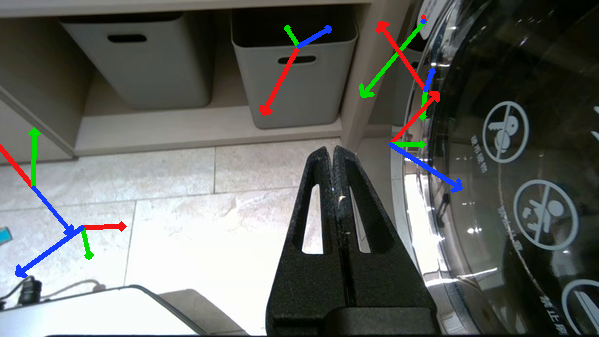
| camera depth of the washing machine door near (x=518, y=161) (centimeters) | 25 |
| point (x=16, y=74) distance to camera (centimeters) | 67 |
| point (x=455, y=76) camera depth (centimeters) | 34 |
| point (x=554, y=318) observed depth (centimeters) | 24 |
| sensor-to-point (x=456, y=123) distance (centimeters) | 34 |
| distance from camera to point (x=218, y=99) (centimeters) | 92 |
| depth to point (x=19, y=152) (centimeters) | 80 |
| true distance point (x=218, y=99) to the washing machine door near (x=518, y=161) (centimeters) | 81 |
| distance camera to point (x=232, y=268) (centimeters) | 75 |
